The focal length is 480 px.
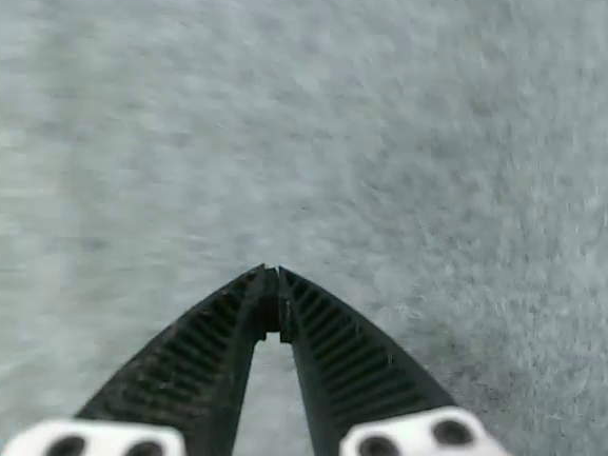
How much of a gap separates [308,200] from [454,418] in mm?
140

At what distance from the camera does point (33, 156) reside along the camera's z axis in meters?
0.204

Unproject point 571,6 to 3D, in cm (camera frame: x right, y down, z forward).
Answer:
(13.1, -10.8, 23.0)

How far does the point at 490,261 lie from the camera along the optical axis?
0.706 ft

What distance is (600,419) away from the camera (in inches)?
8.38

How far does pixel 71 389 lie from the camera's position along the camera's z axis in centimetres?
19.7

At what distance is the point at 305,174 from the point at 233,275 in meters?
0.054

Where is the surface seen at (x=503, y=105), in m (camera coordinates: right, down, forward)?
(0.093, -0.057, 0.223)

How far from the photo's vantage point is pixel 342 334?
4.20 inches

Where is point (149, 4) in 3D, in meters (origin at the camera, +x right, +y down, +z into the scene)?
(-0.069, -0.100, 0.213)

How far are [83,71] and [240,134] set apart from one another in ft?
0.240

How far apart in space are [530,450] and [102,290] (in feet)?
0.640

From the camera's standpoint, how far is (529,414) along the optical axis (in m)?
0.210

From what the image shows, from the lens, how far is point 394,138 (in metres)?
0.217

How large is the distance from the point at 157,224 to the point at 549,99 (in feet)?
0.621

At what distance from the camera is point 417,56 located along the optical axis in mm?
221

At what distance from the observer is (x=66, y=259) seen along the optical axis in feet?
0.661

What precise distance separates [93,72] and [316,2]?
0.105 meters
